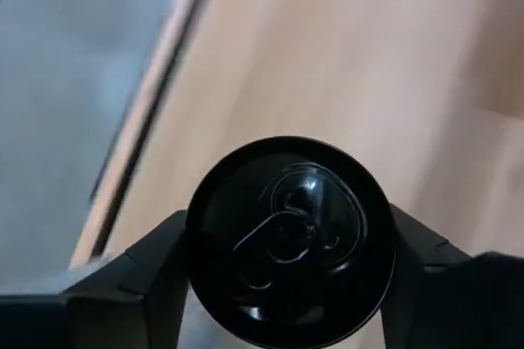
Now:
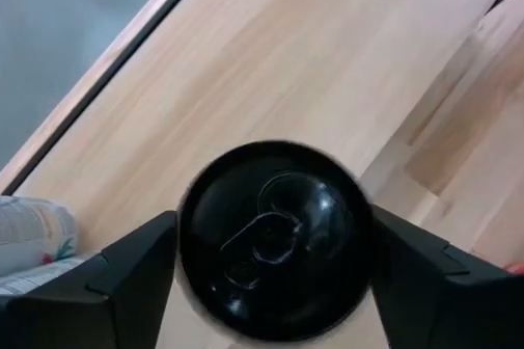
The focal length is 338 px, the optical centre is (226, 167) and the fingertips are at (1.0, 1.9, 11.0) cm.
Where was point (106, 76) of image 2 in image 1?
[150, 107]
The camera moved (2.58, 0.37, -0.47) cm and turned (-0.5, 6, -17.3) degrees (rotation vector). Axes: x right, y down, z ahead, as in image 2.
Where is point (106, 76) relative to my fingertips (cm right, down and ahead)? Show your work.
Match in image 1: (150, 107)
Lens distortion: small
Without the rotation = (150, 107) rotated by (0.5, -6, 17.3) degrees = (135, 76)
Parallax in x = 135 - 106 = 29 px
Pixels from centre = 135 - 226 = -91 px
Depth = (focal length * move right - pixels from centre * move ahead) / parallax = (338 * 2.58 - (-91) * (-0.47)) / 29 = (872.04 - 42.77) / 29 = 829.27 / 29 = 28.6 cm
Right of the camera = (x - centre x) * depth / focal length = (106 - 226) * 28.6 / 338 = -10.2 cm
Down from the camera = (y - centre y) * depth / focal length = (76 - 167) * 28.6 / 338 = -7.7 cm
Offset = (right, down, depth) - fingertips = (-10.2, -7.7, 28.6) - (1.0, 1.9, 11.0) = (-11.2, -9.6, 17.6) cm
Would the fingertips close on that exact spot? no
